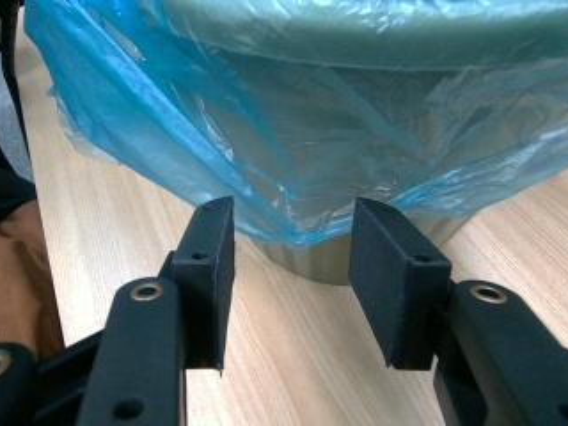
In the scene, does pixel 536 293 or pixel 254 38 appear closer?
pixel 254 38

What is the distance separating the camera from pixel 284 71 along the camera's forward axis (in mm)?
76

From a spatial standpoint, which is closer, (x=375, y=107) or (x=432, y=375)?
(x=375, y=107)

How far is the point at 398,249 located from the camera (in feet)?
0.261

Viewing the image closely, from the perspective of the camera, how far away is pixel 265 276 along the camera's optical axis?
256 mm

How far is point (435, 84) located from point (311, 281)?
0.626 ft

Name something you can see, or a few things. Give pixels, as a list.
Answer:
- hanging bag hem [297, 228]

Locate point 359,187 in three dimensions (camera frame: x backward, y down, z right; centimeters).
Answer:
(-11.7, -0.8, 2.2)

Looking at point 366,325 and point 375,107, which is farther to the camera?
point 366,325

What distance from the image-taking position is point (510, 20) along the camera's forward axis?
0.212ft

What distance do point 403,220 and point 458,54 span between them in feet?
0.124

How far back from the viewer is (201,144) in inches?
4.20

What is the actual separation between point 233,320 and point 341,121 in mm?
184

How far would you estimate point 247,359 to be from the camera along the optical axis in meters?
0.228

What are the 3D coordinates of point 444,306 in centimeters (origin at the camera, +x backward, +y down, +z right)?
(-7.7, 1.8, 3.1)

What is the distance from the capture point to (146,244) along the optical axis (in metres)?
0.272

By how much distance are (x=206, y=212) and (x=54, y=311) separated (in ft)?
0.801

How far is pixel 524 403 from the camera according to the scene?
49mm
